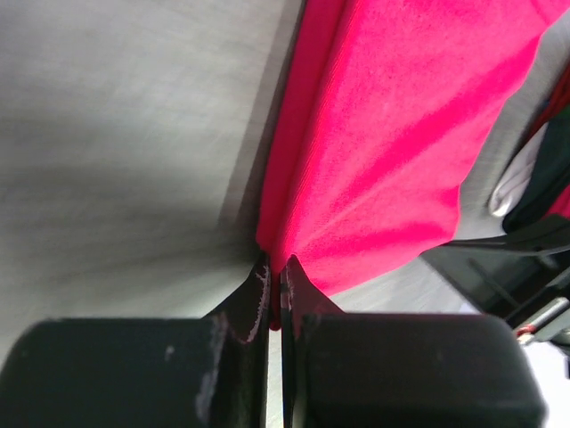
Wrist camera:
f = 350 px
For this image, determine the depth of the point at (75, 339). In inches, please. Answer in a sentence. In camera coordinates, the point at (75, 339) has a depth of 1.3in.
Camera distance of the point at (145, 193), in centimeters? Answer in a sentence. In camera coordinates, the point at (145, 193) has a depth of 9.9cm.
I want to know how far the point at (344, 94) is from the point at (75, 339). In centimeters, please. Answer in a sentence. A straight line from the point at (344, 94) to the point at (75, 339) would be 12.0cm long.
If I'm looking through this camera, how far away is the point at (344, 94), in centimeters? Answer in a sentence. Seen from the camera, the point at (344, 94) lies at a depth of 13.0cm.
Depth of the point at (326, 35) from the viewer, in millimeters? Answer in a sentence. The point at (326, 35) is at a depth of 112mm.
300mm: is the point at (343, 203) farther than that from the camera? no
